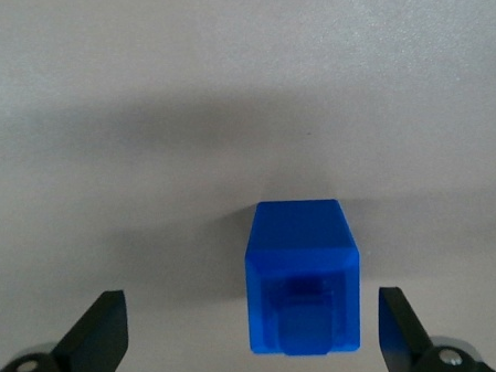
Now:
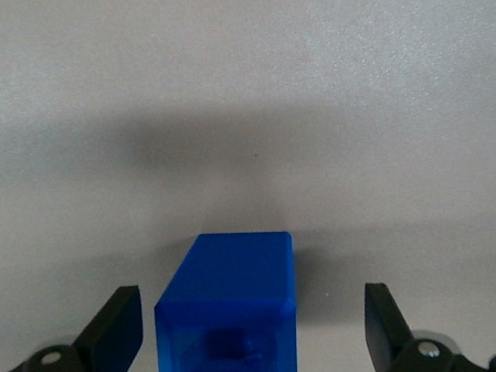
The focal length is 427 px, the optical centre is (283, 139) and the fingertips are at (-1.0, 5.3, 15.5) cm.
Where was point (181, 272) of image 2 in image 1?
[257, 230]
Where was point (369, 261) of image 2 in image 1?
[406, 224]
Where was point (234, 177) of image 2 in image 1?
[290, 152]
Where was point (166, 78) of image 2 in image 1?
[231, 67]
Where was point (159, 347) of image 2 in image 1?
[249, 287]
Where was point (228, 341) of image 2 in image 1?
[307, 281]
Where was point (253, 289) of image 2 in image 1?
[323, 242]
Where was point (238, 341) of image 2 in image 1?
[315, 281]
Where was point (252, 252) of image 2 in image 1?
[311, 215]
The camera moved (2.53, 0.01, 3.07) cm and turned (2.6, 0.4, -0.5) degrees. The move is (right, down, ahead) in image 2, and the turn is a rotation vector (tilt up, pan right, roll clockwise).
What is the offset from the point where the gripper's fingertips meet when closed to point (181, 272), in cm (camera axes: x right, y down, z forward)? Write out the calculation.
Same point in image 1: (257, 230)
Lens distortion: small
Without the rotation = (257, 230) rotated by (-2.6, -0.4, 0.5) degrees = (253, 250)
Disparity in x = 253 - 181 = 72 px
Pixels from centre = 253 - 283 = -30 px
Depth = (focal length * move right - pixels from centre * move ahead) / disparity = (427 * 2.53 - (-30) * 3.07) / 72 = (1080.31 - (-92.1)) / 72 = 1172.41 / 72 = 16.3 cm
Right of the camera = (x - centre x) * depth / focal length = (181 - 283) * 16.3 / 427 = -3.9 cm
Down from the camera = (y - centre y) * depth / focal length = (272 - 139) * 16.3 / 427 = 5.1 cm
From the fingertips = (right, down, depth) - fingertips = (-3.9, 5.1, 16.3) - (-1.0, 5.3, 15.5) = (-2.9, -0.2, 0.8) cm
Between the fingers? maybe
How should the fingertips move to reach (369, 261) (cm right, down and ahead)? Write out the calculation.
Same point in image 1: (406, 224)
Lens distortion: small
Without the rotation = (406, 224) rotated by (-2.6, -0.4, 0.5) degrees = (403, 245)
Disparity in x = 403 - 369 = 34 px
Pixels from centre = 403 - 283 = 120 px
Depth = (focal length * move right - pixels from centre * move ahead) / disparity = (427 * 2.53 - 120 * 3.07) / 34 = (1080.31 - 368.4) / 34 = 711.91 / 34 = 20.9 cm
Right of the camera = (x - centre x) * depth / focal length = (369 - 283) * 20.9 / 427 = 4.2 cm
Down from the camera = (y - centre y) * depth / focal length = (261 - 139) * 20.9 / 427 = 6.0 cm
From the fingertips = (right, down, depth) - fingertips = (4.2, 6.0, 20.9) - (-1.0, 5.3, 15.5) = (5.2, 0.7, 5.4) cm
Between the fingers? no
